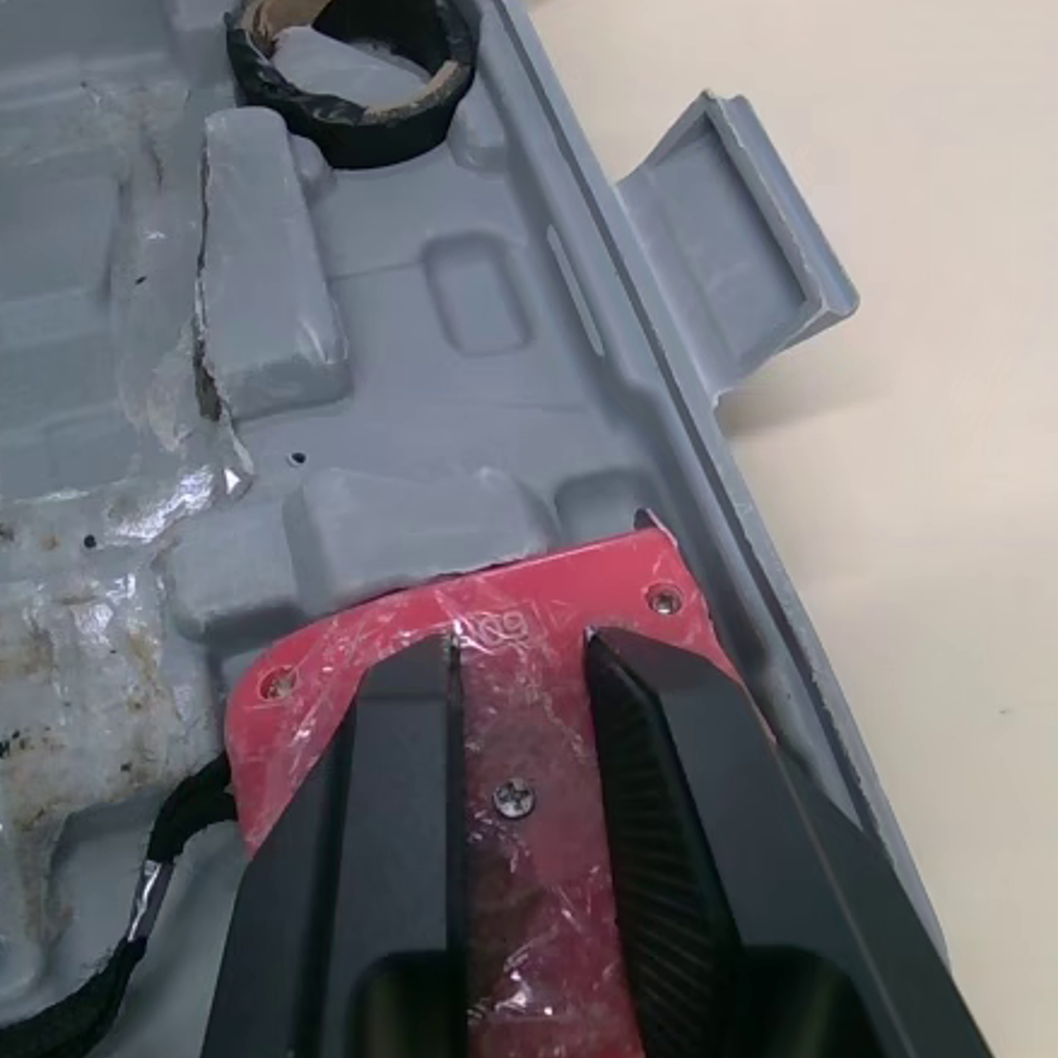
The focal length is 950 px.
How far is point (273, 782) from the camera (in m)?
0.10
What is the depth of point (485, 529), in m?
0.12
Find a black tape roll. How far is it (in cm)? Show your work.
Location: (422, 42)
Edge pixels: (237, 80), (471, 80)
Apparent size = 471 - 237 = 234 px
Physical size ≈ 4.0 cm
Depth = focal length · physical size / apparent size = 950 · 4.0 / 234 = 16.2 cm
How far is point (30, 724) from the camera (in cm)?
12.0
